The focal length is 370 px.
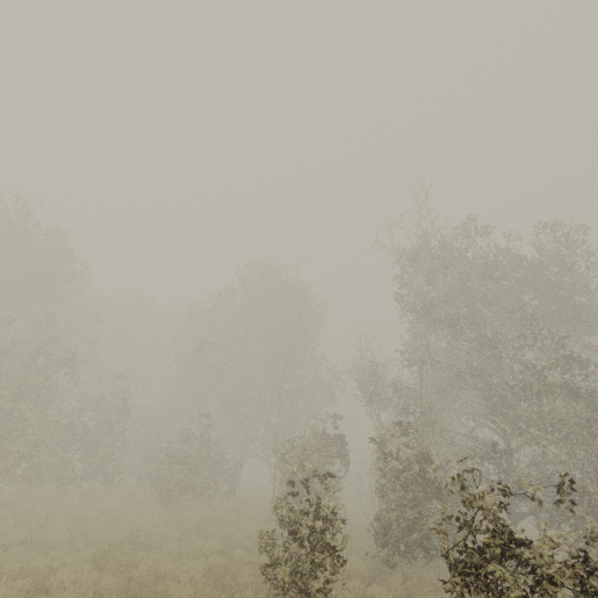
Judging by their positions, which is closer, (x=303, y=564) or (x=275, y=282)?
(x=303, y=564)

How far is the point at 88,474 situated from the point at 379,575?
15.1 m

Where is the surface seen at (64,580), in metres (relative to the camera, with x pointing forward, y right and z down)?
(8.49, -5.19, 6.19)

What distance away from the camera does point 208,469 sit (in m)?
21.3

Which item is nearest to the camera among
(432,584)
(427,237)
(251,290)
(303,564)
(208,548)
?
(303,564)

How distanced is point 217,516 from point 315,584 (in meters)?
14.1

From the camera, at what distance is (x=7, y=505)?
49.8ft

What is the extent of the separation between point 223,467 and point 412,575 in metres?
13.7

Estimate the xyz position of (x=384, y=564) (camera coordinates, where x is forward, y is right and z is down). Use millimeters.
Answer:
(12125, 2692, 8323)

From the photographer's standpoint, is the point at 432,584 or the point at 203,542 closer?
the point at 432,584

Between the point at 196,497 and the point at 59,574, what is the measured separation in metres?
14.5

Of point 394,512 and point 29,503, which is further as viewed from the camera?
point 29,503

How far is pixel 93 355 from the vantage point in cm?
2530

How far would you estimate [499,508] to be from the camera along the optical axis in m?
4.95

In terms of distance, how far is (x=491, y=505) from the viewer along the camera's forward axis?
5.02m

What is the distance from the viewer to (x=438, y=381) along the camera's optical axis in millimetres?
17198

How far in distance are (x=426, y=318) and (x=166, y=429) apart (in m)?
22.7

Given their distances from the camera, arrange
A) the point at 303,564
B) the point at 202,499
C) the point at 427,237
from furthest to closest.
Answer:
the point at 202,499, the point at 427,237, the point at 303,564

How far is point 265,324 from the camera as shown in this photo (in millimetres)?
28297

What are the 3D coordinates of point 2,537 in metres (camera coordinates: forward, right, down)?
(11.22, -8.72, 6.98)

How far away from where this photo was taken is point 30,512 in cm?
1513

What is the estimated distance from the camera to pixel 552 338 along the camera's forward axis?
41.4 ft

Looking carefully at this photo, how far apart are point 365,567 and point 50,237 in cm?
2247
